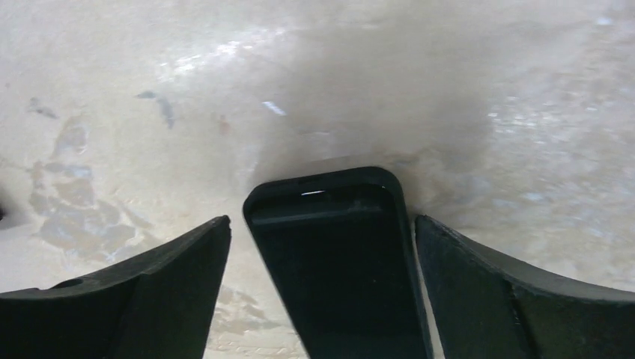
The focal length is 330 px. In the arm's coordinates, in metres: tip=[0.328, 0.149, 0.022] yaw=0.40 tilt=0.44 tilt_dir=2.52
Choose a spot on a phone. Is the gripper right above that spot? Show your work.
Phone: at (327, 220)
Going straight down, the gripper lands at: (321, 237)
Gap right in the image ≈ 0.003 m
Gap up in the image ≈ 0.011 m
Image right, in the arm's axes = (cos(yaw), sin(yaw)) = (cos(0.40), sin(0.40)) = (0.921, 0.389)
Image up, in the arm's axes = (-sin(yaw), cos(yaw)) = (-0.389, 0.921)
Move = gap right × image right + gap up × image up = 0.003 × (0.921, 0.389) + 0.011 × (-0.389, 0.921) = (-0.002, 0.011) m
Goal = tip + move = (0.328, 0.149) + (-0.002, 0.011) = (0.326, 0.160) m
Length of the move = √((-0.002)² + 0.011²) = 0.011 m
Lined up (within 0.02 m)? 0.011 < 0.02, so yes
